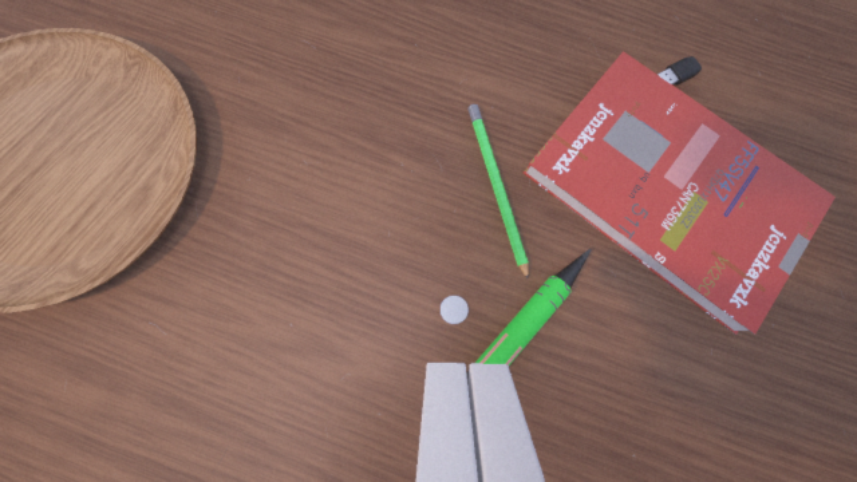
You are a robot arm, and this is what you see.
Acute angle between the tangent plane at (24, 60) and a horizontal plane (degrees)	23°
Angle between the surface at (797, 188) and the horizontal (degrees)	0°
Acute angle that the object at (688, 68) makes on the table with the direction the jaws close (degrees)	30°
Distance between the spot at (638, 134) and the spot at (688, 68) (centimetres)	8cm
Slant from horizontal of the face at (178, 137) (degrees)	21°
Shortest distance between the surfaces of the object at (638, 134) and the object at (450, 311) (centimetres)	10cm
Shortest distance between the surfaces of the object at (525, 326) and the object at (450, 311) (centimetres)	2cm
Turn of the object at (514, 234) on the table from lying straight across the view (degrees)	75°
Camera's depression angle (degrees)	76°
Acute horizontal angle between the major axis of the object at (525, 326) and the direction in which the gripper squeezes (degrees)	48°
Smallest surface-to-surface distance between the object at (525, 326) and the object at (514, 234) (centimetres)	1cm
